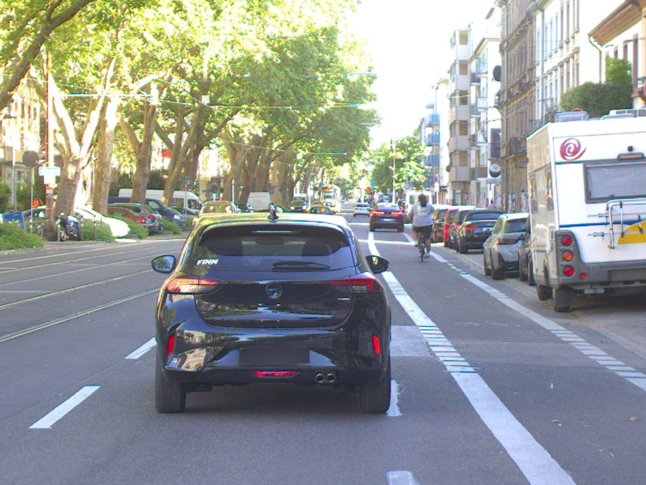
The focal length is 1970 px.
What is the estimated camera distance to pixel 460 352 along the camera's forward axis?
68.8 feet

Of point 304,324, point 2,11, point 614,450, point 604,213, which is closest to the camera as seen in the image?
point 614,450

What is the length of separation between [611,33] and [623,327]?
53238mm

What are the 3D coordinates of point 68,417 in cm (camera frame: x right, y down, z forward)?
(-181, 124, 1403)

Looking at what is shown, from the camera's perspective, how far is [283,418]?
14.0 m

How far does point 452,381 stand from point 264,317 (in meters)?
4.17

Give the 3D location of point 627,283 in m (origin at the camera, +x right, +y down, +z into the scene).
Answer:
(4.38, 0.58, 28.32)

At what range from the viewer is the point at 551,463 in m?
11.8

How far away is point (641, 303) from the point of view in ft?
102

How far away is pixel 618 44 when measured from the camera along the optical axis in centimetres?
7764

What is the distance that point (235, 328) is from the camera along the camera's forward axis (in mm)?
13315

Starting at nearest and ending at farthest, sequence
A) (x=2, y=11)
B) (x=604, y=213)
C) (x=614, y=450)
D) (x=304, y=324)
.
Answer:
(x=614, y=450) → (x=304, y=324) → (x=604, y=213) → (x=2, y=11)

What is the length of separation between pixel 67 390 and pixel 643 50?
5744 cm

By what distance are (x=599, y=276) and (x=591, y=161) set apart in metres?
1.61

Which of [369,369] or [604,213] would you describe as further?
[604,213]

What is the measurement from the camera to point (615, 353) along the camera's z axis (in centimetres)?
2134

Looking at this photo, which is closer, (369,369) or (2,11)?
(369,369)

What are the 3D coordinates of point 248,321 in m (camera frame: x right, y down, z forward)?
(-0.50, 0.53, 13.32)

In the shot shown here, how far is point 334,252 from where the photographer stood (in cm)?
1363

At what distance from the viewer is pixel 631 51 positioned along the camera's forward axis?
73982 mm

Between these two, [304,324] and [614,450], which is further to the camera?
[304,324]

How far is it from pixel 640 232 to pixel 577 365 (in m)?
8.63

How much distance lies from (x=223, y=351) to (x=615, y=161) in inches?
610
